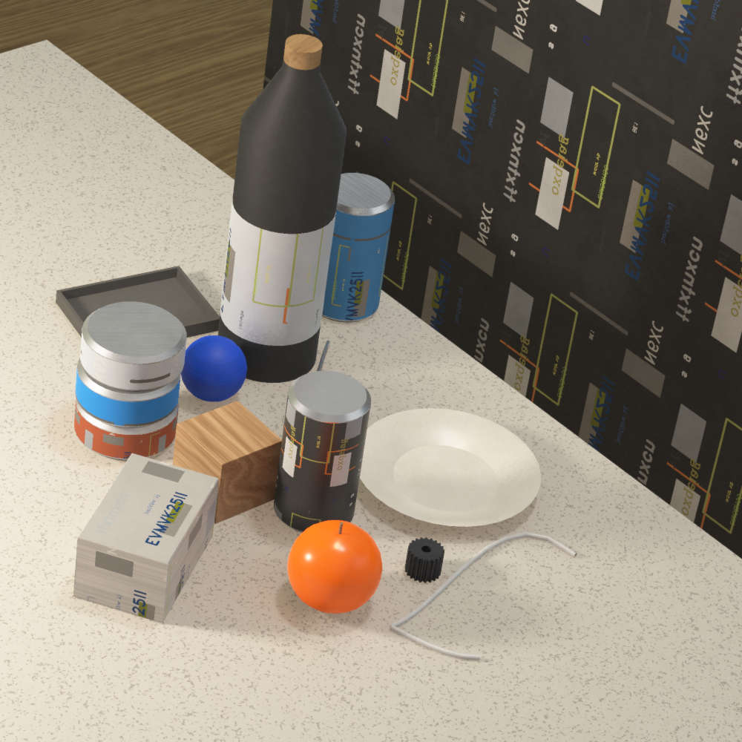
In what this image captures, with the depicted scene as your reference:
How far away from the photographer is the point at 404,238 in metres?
2.89

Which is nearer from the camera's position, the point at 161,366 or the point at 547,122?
the point at 161,366

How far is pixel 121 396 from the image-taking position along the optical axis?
6.998 ft

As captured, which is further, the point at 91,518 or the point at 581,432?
the point at 581,432

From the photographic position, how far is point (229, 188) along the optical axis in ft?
8.30

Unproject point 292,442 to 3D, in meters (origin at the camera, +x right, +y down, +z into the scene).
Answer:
(-0.062, 0.056, 2.083)

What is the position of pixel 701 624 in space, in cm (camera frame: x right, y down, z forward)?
(26.2, 20.1, 209.8)

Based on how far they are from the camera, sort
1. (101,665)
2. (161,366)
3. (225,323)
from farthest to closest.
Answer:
(225,323) > (161,366) > (101,665)

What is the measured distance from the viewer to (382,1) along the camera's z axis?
9.163ft

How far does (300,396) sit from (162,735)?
30.2 cm

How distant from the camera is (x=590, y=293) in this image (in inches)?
105.97

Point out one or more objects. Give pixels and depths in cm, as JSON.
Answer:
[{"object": "plate", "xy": [449, 467], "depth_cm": 221.5}, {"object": "cube", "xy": [231, 456], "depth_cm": 209.8}]

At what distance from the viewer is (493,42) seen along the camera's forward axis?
2.68m

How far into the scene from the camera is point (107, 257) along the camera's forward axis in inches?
94.91

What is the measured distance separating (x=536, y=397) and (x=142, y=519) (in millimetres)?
865

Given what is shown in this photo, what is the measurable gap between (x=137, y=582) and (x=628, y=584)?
0.40 meters

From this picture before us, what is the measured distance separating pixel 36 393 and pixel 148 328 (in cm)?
14.3

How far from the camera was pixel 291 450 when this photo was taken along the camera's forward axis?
6.850 feet
